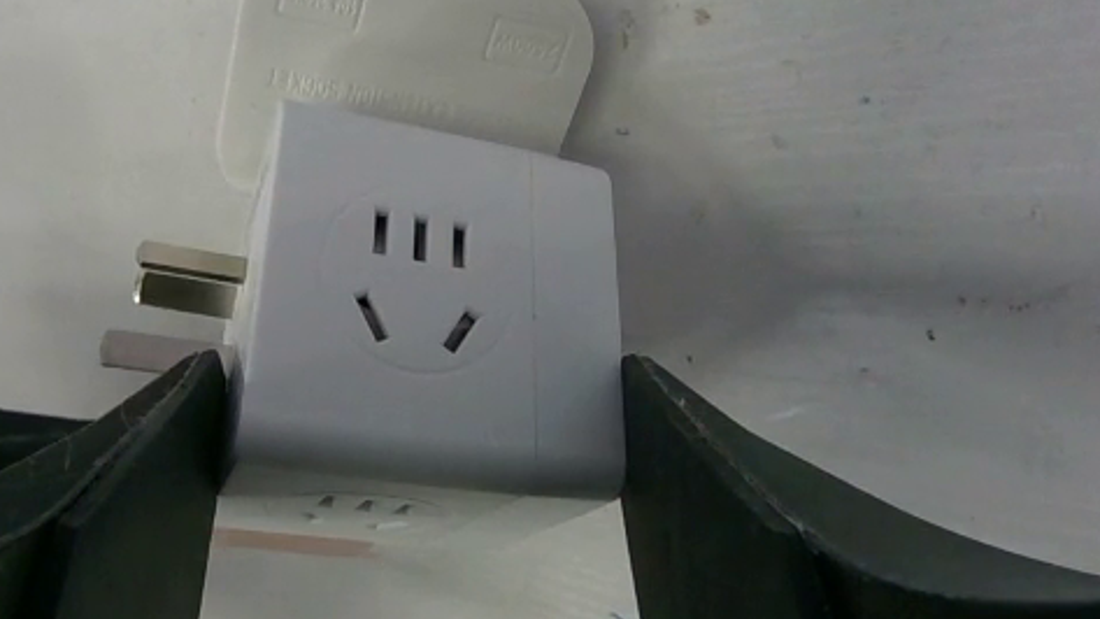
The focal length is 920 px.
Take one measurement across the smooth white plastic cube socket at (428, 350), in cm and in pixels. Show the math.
True size ≈ 7.0 cm
Opposite edges: (420, 540), (439, 134)
Size in the image = sqrt((439 - 420)^2 + (540 - 134)^2) = 406 px
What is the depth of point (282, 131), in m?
0.144
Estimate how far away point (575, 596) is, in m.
0.230
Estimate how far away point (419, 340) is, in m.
0.134
